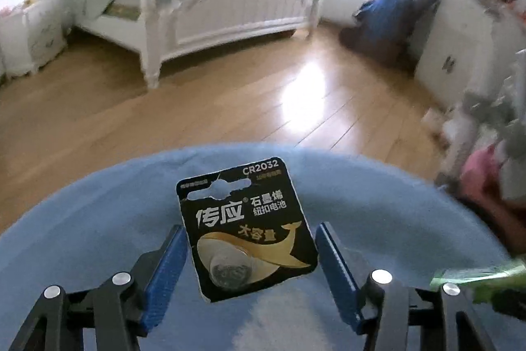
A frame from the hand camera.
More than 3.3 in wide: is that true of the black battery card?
no
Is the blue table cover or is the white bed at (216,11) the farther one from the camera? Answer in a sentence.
Comparing the blue table cover with the white bed, the object at greater depth is the white bed.
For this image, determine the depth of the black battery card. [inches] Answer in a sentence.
From where the picture was taken, the black battery card is about 4 in away.
